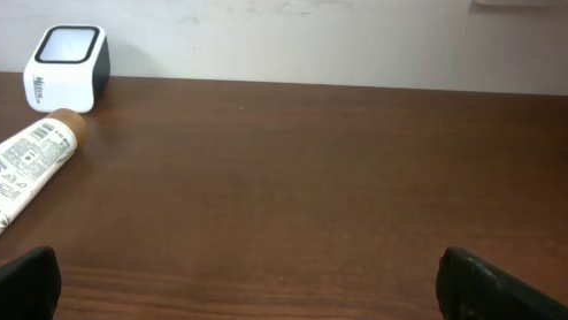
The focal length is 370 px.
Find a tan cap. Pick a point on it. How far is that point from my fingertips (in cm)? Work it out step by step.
Where the fingertips would meet: at (241, 268), depth ≈ 9.5 cm
Tan cap: at (66, 115), depth ≈ 40.2 cm
Forward = object depth − fingertip depth = 40.2 − 9.5 = 30.7 cm
Right of the fingertips ≈ -19.1 cm
Down from the fingertips ≈ -5.1 cm
Distance = √(forward² + right² + down²) = √(30.7² + (-19.1)² + (-5.1)²) = 36.5 cm
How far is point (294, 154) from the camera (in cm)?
44.1
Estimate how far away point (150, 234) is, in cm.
32.4
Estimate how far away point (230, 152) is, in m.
0.439
